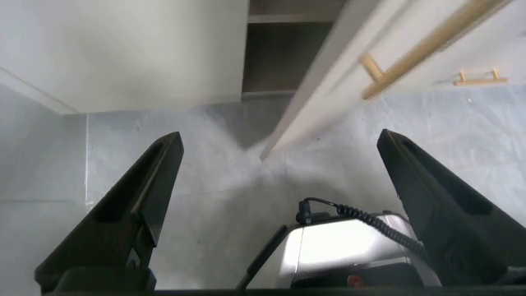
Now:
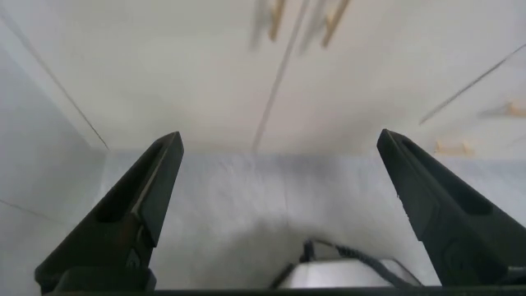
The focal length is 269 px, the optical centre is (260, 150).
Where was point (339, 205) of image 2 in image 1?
[342, 150]
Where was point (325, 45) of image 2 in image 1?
out of view
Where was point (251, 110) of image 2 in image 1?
[224, 58]
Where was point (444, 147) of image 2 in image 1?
[470, 78]
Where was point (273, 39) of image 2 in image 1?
out of view
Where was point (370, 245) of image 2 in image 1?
[375, 190]
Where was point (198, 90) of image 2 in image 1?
[149, 41]
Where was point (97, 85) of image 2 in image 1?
[18, 47]
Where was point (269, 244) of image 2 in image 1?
[267, 196]
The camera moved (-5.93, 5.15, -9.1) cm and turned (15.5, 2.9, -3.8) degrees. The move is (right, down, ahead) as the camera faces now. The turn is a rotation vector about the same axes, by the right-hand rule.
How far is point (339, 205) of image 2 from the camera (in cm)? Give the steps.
In image 1: (342, 150)
Lens distortion: small
With the camera's turn undone = (342, 150) rotated by (-15.5, -2.9, 3.8) degrees = (328, 229)
Parallax in y = 229 - 205 = 24 px
Pixels from centre = 229 - 150 = 79 px
Depth = (focal length · move down - pixels from centre · move ahead) / parallax = (269 · 5.15 - 79 · (-9.1)) / 24 = (1385.35 - (-718.9)) / 24 = 2104.25 / 24 = 87.7 cm
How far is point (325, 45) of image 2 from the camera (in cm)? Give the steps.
In image 1: out of view, so can't triangulate
Depth by eye ≈ 42.2 cm
